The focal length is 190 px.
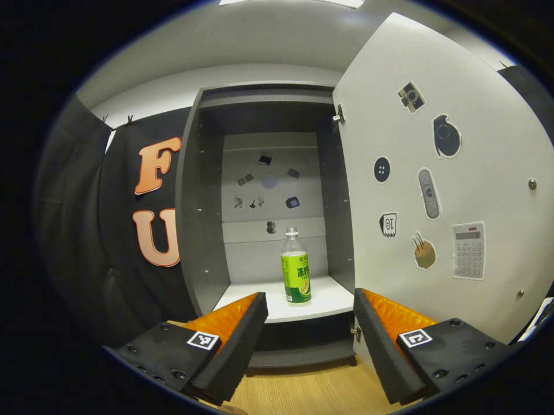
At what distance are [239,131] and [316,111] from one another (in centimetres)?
30.0

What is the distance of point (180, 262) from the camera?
31.3cm

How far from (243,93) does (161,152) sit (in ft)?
2.16

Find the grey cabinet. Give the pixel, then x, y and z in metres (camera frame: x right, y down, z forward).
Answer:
(203,202), at (-0.190, -0.016, 0.447)

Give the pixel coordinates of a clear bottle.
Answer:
(295, 271)

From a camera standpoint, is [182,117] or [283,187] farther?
[182,117]

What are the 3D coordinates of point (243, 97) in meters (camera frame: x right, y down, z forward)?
(-0.099, -0.316, 0.391)

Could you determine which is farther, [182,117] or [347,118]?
[182,117]

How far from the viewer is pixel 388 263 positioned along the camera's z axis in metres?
0.22

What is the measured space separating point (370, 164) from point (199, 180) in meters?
0.38

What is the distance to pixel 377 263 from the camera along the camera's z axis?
0.24 m

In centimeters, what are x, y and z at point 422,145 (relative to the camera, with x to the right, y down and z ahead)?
(15.0, -7.7, 14.0)

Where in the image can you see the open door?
[477, 173]

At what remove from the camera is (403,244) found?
18.4 cm

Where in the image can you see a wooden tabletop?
(310, 386)

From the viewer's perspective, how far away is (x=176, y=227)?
31.8 centimetres

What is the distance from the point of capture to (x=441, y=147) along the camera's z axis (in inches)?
4.45

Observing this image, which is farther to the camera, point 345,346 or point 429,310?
point 345,346

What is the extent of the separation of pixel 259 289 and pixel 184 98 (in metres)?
1.30

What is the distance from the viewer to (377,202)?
0.810 feet

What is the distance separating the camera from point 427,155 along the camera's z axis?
135 millimetres
